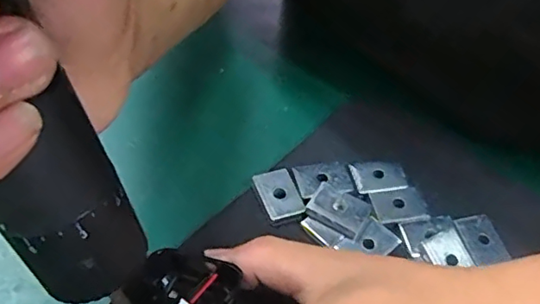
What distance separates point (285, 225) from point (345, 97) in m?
0.095

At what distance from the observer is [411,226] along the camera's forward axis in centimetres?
27.4

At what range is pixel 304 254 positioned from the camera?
215 mm

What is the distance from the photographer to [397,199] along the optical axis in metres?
0.284

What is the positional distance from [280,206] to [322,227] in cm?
2.3

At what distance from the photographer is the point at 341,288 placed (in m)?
0.189

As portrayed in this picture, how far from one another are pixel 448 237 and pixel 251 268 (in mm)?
104

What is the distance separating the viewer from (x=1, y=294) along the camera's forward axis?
243 mm

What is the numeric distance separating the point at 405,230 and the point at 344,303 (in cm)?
10.4

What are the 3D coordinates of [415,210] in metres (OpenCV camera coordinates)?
(0.074, 0.030, 0.280)

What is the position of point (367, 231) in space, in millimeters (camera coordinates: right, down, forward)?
(47, 39, 269)

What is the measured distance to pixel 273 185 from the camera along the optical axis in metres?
0.283

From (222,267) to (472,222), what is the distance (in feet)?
0.435

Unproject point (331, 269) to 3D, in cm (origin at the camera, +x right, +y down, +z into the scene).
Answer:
(2.3, 4.4, 20.5)

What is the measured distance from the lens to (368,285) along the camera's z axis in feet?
0.610

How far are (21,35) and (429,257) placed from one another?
0.678 feet

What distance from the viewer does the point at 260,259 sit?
219mm

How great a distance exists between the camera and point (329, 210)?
0.881 feet
